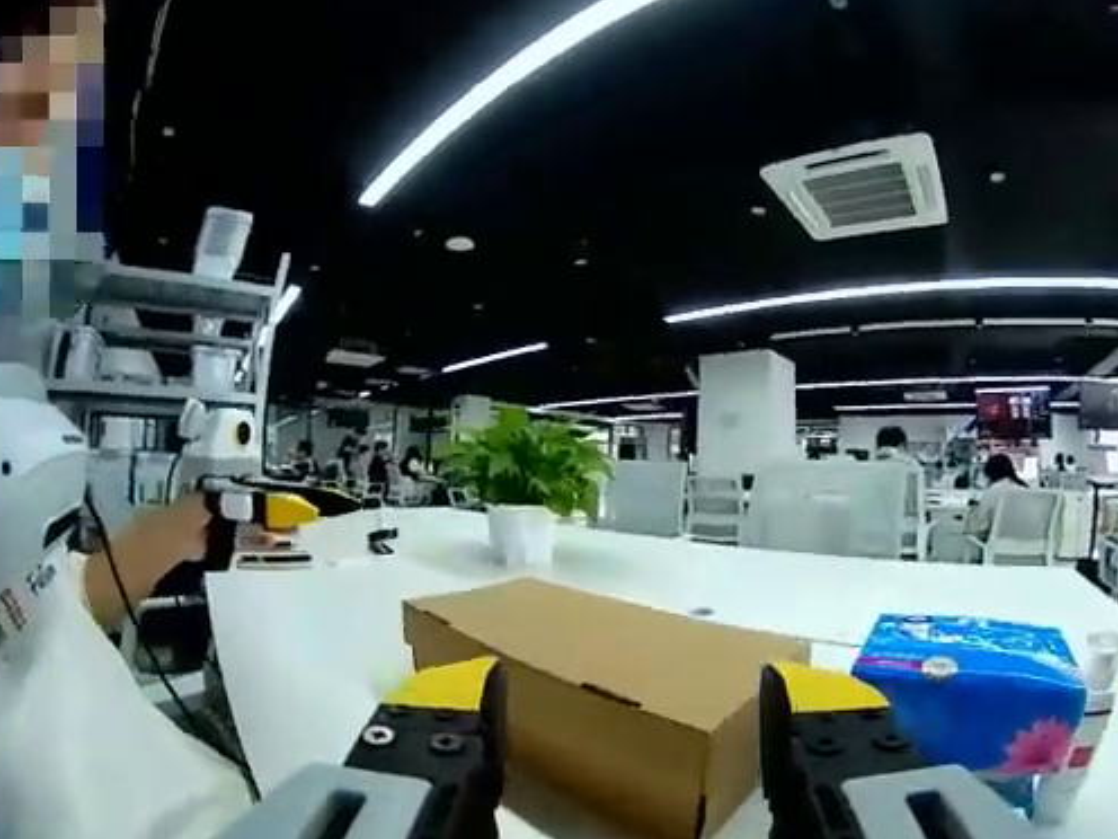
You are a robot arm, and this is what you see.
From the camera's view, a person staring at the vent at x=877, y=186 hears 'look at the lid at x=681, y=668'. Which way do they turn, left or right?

left

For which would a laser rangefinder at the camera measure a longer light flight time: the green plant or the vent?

the vent

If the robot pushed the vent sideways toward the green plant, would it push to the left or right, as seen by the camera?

left

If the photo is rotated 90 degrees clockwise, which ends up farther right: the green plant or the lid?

the green plant

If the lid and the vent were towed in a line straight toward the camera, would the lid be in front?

yes

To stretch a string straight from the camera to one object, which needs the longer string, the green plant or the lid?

the green plant

